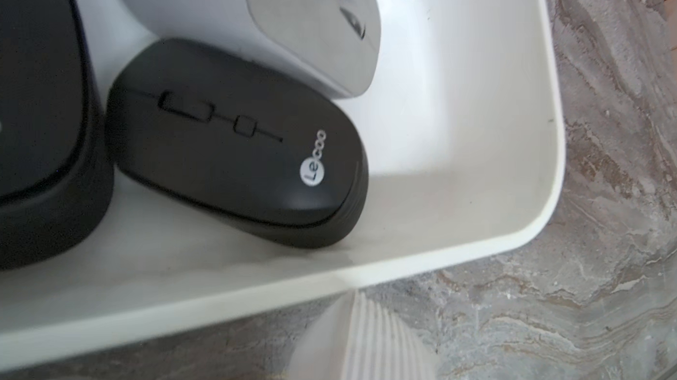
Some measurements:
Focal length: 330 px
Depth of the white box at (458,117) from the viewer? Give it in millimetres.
180 mm

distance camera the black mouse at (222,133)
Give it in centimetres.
10.7 cm

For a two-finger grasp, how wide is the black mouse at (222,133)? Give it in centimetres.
5.3 cm

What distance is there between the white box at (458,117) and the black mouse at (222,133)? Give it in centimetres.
12.5 cm

